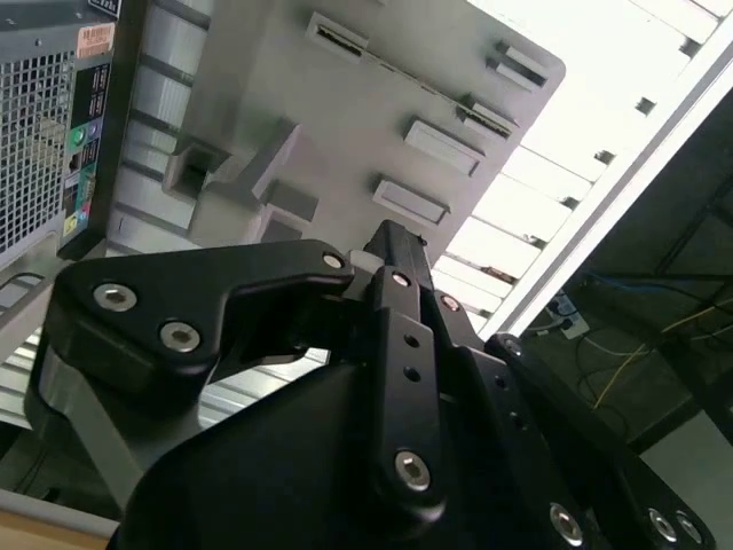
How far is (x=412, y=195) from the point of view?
33.0 cm

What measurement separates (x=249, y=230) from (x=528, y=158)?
0.723 ft

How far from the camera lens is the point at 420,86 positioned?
297 mm

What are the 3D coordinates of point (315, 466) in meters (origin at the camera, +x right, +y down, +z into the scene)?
(-0.007, 0.029, 0.067)

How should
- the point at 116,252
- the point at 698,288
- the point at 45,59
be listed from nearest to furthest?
the point at 45,59, the point at 116,252, the point at 698,288

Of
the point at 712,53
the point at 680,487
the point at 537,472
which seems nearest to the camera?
the point at 537,472

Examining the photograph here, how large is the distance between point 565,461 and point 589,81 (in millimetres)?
283

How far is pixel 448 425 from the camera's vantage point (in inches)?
3.49

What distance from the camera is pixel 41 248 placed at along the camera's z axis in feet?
0.994

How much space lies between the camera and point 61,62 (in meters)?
0.239

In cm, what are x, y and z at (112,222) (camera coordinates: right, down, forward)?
(-20.6, -4.0, 36.9)

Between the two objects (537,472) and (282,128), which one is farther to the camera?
(282,128)

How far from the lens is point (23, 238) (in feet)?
0.895

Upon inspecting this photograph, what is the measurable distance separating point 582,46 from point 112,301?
0.318 metres

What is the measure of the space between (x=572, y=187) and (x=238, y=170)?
0.249 metres

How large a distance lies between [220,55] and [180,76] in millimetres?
35

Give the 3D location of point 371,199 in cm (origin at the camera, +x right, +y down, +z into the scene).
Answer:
(0.5, -5.4, 34.1)

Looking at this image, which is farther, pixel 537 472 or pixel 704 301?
pixel 704 301

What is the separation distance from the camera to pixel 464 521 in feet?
0.226

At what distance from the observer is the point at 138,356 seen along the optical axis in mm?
68

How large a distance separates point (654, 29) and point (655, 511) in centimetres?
30.9

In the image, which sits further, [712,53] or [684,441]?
[684,441]

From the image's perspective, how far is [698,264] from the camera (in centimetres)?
123.5
